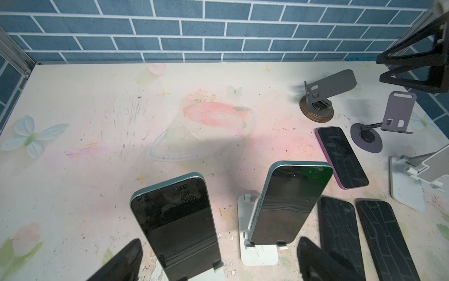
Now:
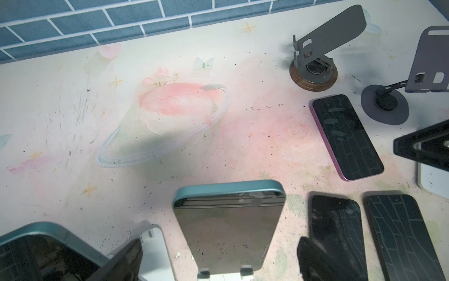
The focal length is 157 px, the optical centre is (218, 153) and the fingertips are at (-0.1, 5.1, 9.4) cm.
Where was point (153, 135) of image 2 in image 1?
[196, 140]
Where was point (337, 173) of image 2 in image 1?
[337, 183]
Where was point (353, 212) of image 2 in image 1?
[350, 211]
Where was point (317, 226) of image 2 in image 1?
[325, 220]
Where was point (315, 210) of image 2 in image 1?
[323, 208]
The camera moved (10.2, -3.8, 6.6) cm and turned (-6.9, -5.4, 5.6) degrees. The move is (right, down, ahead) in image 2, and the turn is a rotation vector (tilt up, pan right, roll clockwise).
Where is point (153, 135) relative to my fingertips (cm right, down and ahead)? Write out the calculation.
In image 1: (196, 140)
Lens distortion: small
Without the rotation = (196, 140) rotated by (6.9, 5.4, -5.6) degrees = (209, 122)
Parallax in x = 209 - 153 = 56 px
Pixels from centre = 209 - 218 = -9 px
Depth = (focal length * move right - pixels from centre * move ahead) / parallax = (157 * 10.2 - (-9) * 6.6) / 56 = (1601.4 - (-59.4)) / 56 = 1660.8 / 56 = 29.7 cm
Right of the camera: about -12.2 cm
Down from the camera: about -3.1 cm
Offset = (right, down, depth) - fingertips = (-12.2, -3.1, 29.7) - (-0.1, 5.1, 9.4) = (-12.1, -8.2, 20.3) cm
Between the fingers? no
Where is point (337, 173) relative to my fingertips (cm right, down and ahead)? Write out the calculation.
In image 1: (337, 183)
Lens distortion: small
Without the rotation = (337, 183) rotated by (6.9, 5.4, -5.6) degrees = (362, 152)
Parallax in x = 362 - 337 = 25 px
Pixels from centre = 362 - 218 = 144 px
Depth = (focal length * move right - pixels from centre * move ahead) / parallax = (157 * 10.2 - 144 * 6.6) / 25 = (1601.4 - 950.4) / 25 = 651 / 25 = 26.0 cm
Right of the camera: about 19.7 cm
Down from the camera: about 3.1 cm
Offset = (right, down, depth) - fingertips = (19.7, 3.1, 26.0) - (-0.1, 5.1, 9.4) = (19.8, -2.0, 16.6) cm
Between the fingers? no
